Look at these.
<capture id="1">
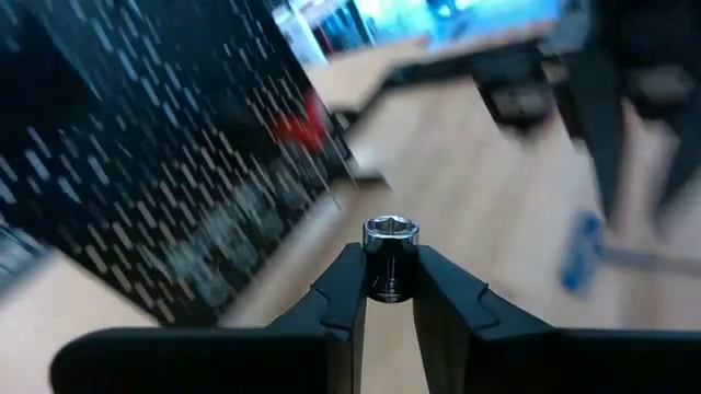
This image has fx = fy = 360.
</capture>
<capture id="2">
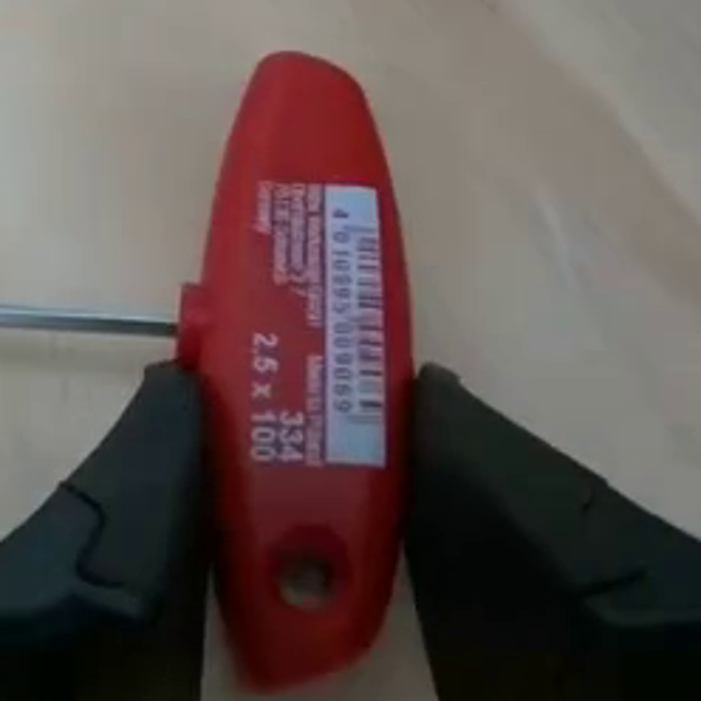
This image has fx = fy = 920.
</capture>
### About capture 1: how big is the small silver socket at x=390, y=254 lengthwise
0.024 metres

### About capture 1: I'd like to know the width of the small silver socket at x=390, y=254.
0.012 metres

